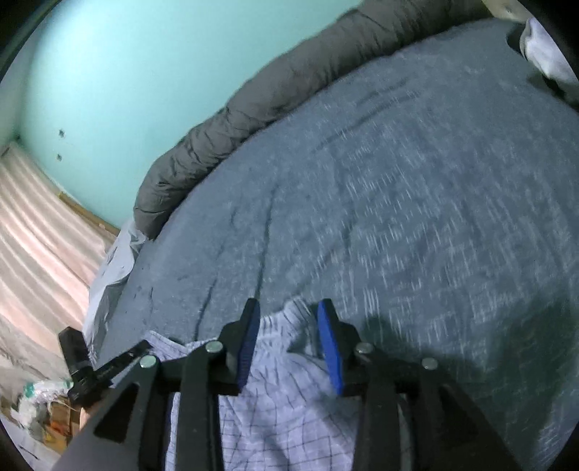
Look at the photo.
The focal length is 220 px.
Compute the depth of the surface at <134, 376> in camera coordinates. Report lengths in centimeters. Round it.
5 cm.
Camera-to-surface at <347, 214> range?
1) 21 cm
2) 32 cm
1
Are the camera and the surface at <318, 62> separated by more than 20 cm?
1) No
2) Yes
2
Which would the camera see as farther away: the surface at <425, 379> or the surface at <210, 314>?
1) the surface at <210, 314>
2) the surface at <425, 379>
1
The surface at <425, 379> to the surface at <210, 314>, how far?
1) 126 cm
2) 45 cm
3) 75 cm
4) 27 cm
4
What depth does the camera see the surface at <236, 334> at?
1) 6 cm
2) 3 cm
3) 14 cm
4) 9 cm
4
